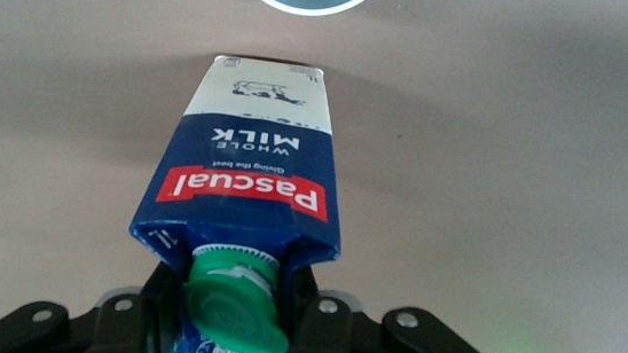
width of the green cap at (229, 285), in millimetres?
=> My estimate is 26 mm.
Could you estimate how far the green cap at (229, 285) is from the camera, in millimetres?
=> The depth is 125 mm.
